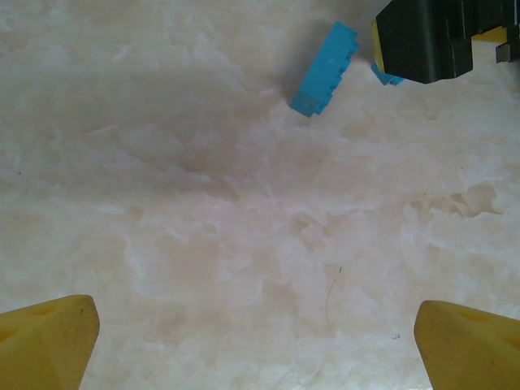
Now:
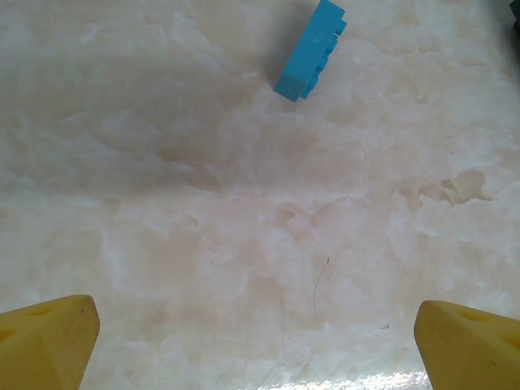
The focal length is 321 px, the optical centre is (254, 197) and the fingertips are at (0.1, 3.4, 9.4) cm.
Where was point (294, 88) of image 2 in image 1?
[309, 105]
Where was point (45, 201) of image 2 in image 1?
[74, 207]
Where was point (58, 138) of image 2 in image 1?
[87, 149]
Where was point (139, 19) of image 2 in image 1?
[165, 40]
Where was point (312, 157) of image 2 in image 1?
[325, 169]
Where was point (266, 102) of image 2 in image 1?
[282, 118]
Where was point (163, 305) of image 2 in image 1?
[182, 309]
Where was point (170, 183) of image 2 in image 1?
[190, 192]
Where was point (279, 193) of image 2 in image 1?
[294, 204]
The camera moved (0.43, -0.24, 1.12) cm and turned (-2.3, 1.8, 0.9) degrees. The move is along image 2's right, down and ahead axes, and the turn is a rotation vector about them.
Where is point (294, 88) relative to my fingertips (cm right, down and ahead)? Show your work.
Same point in image 1: (309, 105)
Lens distortion: small
With the camera's turn undone = (309, 105) rotated by (2.3, -1.8, -0.9) degrees = (298, 91)
Disparity in x = 298 - 294 = 4 px, too small to triangulate
Depth by eye ~ 22.3 cm
Right of the camera = (x - centre x) * depth / focal length = (294 - 254) * 22.3 / 321 = 2.8 cm
Down from the camera = (y - centre y) * depth / focal length = (88 - 197) * 22.3 / 321 = -7.6 cm
Offset = (right, down, depth) - fingertips = (2.8, -7.6, 22.3) - (0.1, 3.4, 9.4) = (2.7, -11.0, 12.9) cm
Between the fingers? no
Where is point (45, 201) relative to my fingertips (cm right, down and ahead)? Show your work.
Same point in image 1: (74, 207)
Lens distortion: small
With the camera's turn undone = (74, 207) rotated by (2.3, -1.8, -0.9) degrees = (61, 197)
Disparity in x = 61 - 45 = 16 px
Pixels from centre = 61 - 254 = -193 px
Depth = (focal length * move right - pixels from centre * move ahead) / disparity = (321 * 0.43 - (-193) * 1.12) / 16 = (138.03 - (-216.16)) / 16 = 354.19 / 16 = 22.1 cm
Right of the camera ~ -14.6 cm
Down from the camera ~ 0.2 cm
Offset = (right, down, depth) - fingertips = (-14.6, 0.2, 22.1) - (0.1, 3.4, 9.4) = (-14.7, -3.2, 12.7) cm
Between the fingers? no
